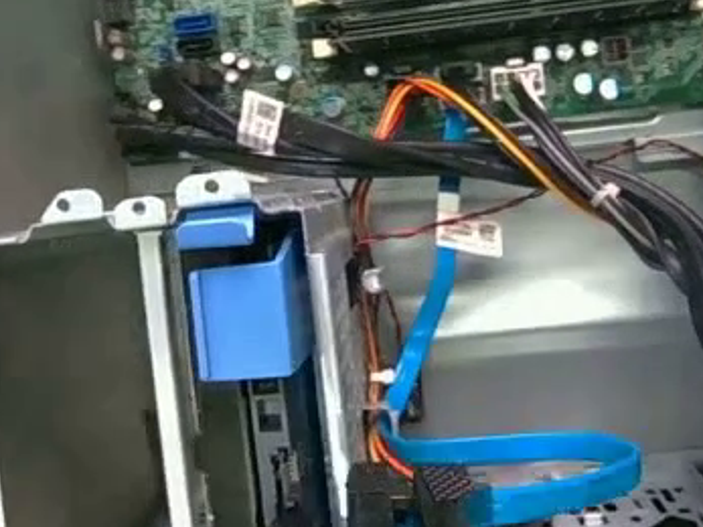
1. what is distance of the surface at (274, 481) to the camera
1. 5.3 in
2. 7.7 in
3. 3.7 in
2
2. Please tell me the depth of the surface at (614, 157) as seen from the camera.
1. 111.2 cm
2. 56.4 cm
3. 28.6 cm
3
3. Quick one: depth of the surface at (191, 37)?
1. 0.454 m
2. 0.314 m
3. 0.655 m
2
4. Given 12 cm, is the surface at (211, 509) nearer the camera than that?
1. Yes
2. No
2
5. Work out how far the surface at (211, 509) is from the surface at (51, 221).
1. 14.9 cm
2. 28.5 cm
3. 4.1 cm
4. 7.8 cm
4
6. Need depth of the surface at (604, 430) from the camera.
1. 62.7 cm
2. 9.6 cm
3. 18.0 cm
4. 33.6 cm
4
